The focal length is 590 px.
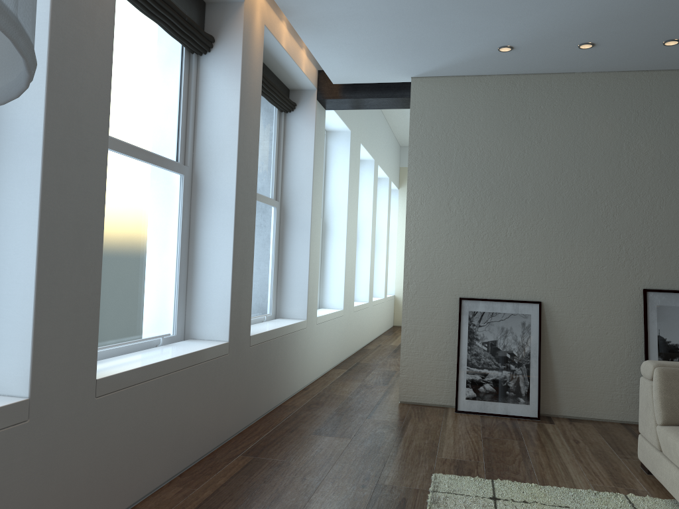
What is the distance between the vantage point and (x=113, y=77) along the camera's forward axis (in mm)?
3196

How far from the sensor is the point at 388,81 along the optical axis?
18.4 feet

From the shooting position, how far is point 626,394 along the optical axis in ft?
16.3

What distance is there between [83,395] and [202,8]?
276cm

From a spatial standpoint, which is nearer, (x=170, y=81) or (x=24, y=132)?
(x=24, y=132)

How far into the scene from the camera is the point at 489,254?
523 centimetres

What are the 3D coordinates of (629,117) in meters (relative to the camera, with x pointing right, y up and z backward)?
(2.48, 1.17, -5.03)

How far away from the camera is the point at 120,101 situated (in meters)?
3.27

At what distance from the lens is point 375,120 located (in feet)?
31.3

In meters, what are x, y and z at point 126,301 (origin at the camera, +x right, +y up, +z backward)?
(-1.21, -0.27, -3.34)

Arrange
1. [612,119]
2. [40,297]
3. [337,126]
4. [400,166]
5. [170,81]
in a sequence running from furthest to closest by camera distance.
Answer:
[400,166], [337,126], [612,119], [170,81], [40,297]

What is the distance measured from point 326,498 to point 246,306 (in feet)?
5.27

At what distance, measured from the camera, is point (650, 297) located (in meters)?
4.92

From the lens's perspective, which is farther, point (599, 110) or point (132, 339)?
point (599, 110)

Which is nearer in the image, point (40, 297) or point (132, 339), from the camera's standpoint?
point (40, 297)

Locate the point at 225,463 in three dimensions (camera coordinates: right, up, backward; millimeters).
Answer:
(-687, -1256, -3532)

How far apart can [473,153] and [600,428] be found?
2.54 meters

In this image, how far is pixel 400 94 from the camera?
18.8 feet

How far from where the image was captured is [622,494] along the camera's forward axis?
3.30 meters

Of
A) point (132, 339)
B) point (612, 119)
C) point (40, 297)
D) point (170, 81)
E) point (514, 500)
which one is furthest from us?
point (612, 119)

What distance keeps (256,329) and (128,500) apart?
81.2 inches

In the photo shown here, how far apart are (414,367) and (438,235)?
122cm

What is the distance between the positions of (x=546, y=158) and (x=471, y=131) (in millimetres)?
688
